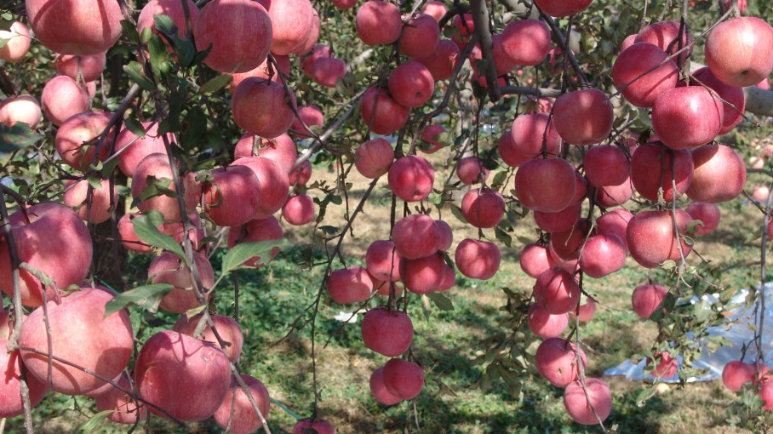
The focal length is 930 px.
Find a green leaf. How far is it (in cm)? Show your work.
Position in the image: (251, 253)
Edge pixels: (222, 262), (288, 240)
Apparent size = √((288 − 222)² + (262 − 240)²) = 70 px
True size ≈ 5.4 cm
Distance = focal length × true size ÷ apparent size = 930 × 5.4 ÷ 70 = 71.7 cm
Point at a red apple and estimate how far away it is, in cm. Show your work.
Position in the image: (77, 342)
Edge pixels: (21, 357), (130, 327)
Apparent size = √((130 − 21)² + (357 − 327)²) = 113 px
True size ≈ 8.7 cm
Distance = focal length × true size ÷ apparent size = 930 × 8.7 ÷ 113 = 71.6 cm
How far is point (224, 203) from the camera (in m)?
0.958
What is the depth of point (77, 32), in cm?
82.6
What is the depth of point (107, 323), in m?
0.720
